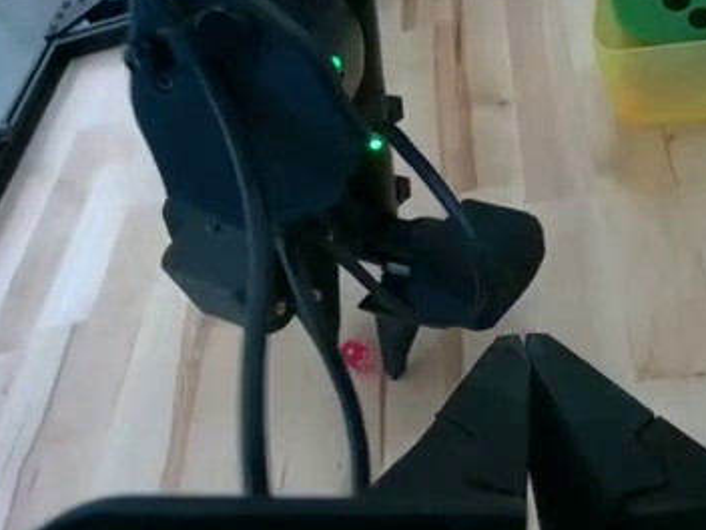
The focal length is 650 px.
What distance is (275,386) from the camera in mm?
389

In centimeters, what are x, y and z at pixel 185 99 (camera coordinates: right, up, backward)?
(-4.5, 4.6, -18.9)

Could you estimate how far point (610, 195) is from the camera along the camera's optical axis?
14.37 inches

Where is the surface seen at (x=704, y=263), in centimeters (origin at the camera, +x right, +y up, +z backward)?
(18.6, 0.0, -31.8)

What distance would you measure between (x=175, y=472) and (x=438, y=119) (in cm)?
27.9

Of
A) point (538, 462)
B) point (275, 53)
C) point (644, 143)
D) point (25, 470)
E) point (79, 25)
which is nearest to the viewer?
point (538, 462)

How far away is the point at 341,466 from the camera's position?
34.4 centimetres

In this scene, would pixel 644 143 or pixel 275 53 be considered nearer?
pixel 275 53

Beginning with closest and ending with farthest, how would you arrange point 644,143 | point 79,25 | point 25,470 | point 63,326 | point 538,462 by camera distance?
point 538,462 < point 644,143 < point 25,470 < point 63,326 < point 79,25

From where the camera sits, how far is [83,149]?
1.997 feet

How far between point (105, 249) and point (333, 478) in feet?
0.90

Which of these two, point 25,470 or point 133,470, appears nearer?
point 133,470

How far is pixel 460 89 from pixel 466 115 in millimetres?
28

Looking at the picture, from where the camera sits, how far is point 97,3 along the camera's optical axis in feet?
2.37

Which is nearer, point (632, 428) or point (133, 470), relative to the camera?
point (632, 428)

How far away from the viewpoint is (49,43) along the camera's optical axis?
71.1cm

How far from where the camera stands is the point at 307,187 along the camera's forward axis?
19.9cm

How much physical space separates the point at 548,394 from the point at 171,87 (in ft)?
0.48

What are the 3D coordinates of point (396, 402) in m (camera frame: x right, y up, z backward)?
(0.024, -0.073, -0.351)

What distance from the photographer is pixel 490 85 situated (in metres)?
0.46

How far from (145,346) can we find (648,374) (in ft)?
1.02

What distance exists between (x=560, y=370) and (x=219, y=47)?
0.13 meters

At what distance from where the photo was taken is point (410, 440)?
33.7 centimetres
